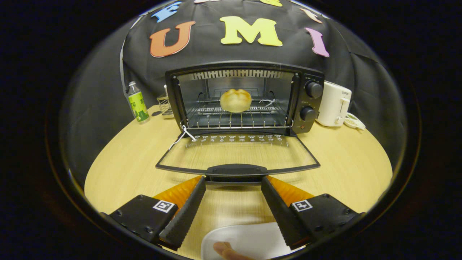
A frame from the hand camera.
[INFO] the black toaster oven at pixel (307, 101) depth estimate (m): 0.206
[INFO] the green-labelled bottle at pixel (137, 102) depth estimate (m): 0.321
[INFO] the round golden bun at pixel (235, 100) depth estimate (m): 0.233
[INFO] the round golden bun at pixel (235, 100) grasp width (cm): 6.8
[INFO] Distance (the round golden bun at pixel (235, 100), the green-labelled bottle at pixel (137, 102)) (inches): 15.2
